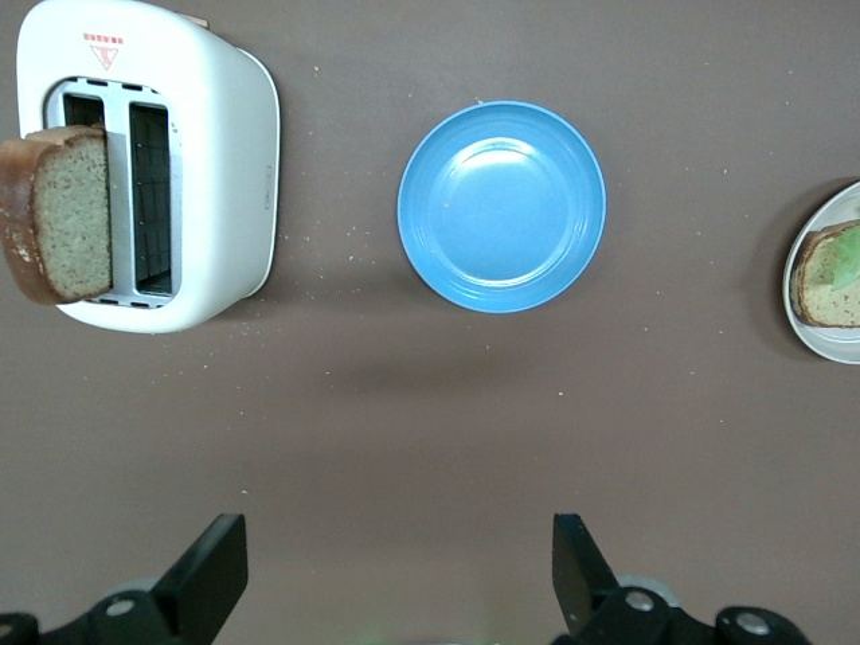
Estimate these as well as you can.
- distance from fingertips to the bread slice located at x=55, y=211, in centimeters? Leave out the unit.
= 28.6
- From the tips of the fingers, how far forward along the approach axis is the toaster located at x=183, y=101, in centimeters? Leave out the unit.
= 19.0
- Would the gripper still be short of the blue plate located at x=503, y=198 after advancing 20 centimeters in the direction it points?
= yes
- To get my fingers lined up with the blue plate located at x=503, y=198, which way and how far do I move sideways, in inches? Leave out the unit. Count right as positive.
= 3.0
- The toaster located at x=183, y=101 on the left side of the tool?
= yes
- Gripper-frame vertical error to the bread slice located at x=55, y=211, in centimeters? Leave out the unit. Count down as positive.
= -11.9
